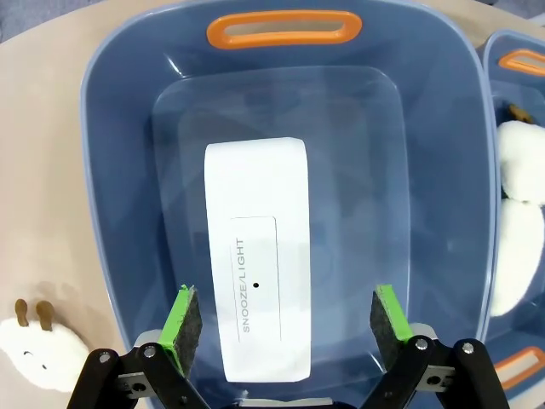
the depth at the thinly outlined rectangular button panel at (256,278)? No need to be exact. 6 inches.
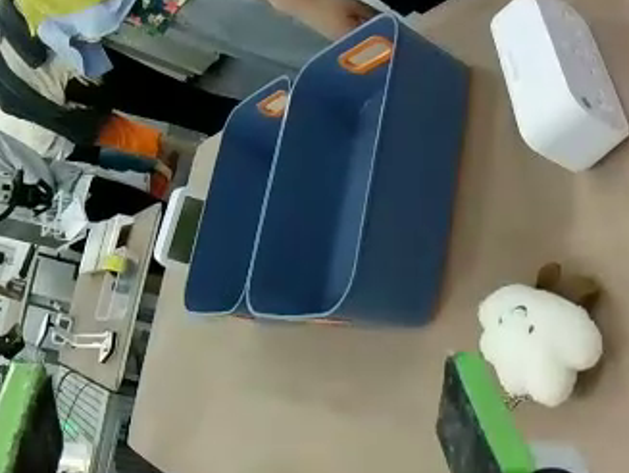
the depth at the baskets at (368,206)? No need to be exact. 22 inches.
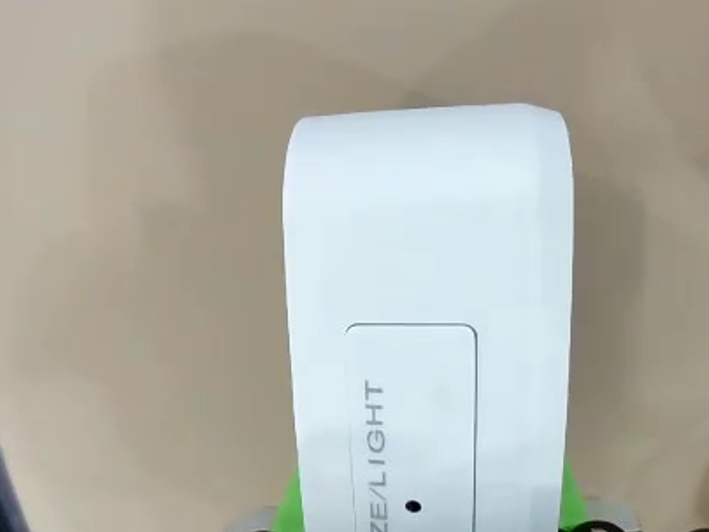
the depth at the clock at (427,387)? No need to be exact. 4 inches.
